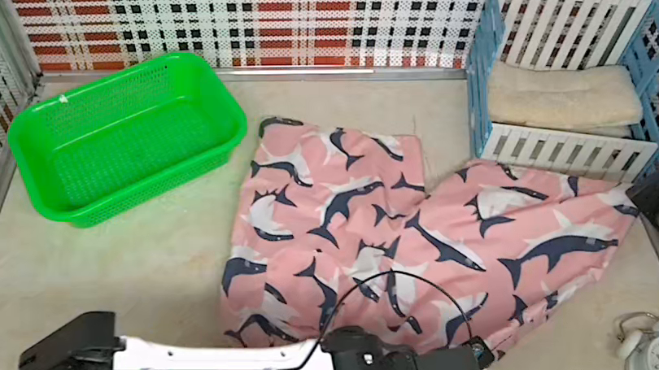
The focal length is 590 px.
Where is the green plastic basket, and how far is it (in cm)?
(102, 151), 111.0 cm
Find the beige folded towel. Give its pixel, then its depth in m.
(538, 99), 1.100 m
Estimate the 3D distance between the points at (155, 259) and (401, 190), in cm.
43.8
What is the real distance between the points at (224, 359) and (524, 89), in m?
0.902
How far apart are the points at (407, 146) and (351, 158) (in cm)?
10.8
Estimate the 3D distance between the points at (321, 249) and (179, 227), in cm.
24.9
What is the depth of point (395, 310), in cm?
90.1
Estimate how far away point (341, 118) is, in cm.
116.8
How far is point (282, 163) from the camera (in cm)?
106.6
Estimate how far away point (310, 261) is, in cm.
96.5
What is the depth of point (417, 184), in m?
1.056
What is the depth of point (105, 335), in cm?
44.9
